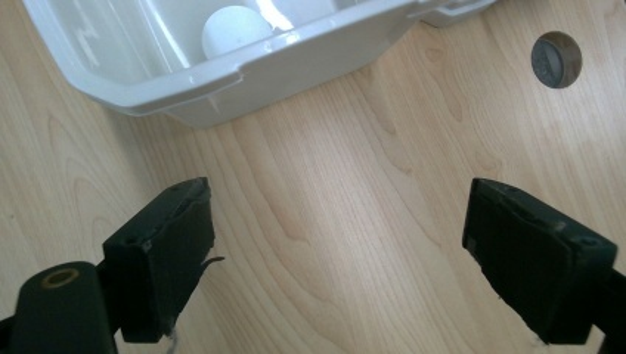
If I drew a straight line from pixel (21, 31) to pixel (397, 292), how long would it be?
(A) 15.1 cm
(B) 32.5 cm
(C) 47.7 cm
(D) 22.1 cm
B
Quick one: depth of pixel (397, 292)?
(A) 13.7 cm
(B) 25.2 cm
B
Which would the camera see as farther away: pixel (293, 44) or pixel (21, 31)?
(A) pixel (21, 31)
(B) pixel (293, 44)
A
How far from the camera would you say pixel (397, 81) is?
(A) 47.3 cm
(B) 25.3 cm
B
